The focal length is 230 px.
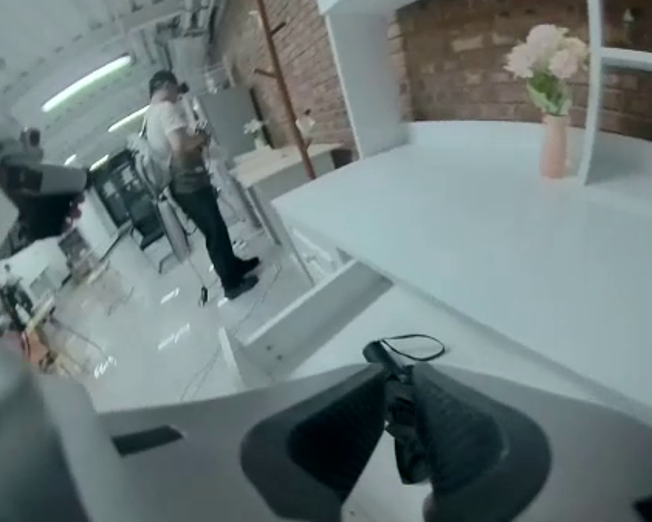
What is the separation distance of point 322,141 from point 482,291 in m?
1.660

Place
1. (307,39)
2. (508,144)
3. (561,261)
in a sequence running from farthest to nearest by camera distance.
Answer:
(307,39), (508,144), (561,261)

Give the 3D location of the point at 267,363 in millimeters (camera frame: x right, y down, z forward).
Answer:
(-102, 167, 387)

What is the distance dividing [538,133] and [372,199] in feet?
1.577

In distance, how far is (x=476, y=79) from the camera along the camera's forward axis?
51.6cm

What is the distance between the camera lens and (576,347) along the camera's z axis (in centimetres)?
12.6

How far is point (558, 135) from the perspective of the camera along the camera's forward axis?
0.259 m

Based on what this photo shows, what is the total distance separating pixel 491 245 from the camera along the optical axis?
10.30 inches

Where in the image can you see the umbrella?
(404, 417)

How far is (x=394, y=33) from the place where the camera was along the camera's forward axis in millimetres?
655

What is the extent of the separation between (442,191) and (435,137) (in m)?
0.429

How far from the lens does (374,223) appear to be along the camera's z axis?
0.416 metres

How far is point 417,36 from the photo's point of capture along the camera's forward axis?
1.933 feet

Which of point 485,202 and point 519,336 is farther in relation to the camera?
point 485,202

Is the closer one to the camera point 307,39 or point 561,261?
point 561,261

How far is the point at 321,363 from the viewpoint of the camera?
0.376m

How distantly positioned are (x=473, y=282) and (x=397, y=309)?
0.178m

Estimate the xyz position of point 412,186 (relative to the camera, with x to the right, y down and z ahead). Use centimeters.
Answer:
(18.8, -16.9, 48.3)
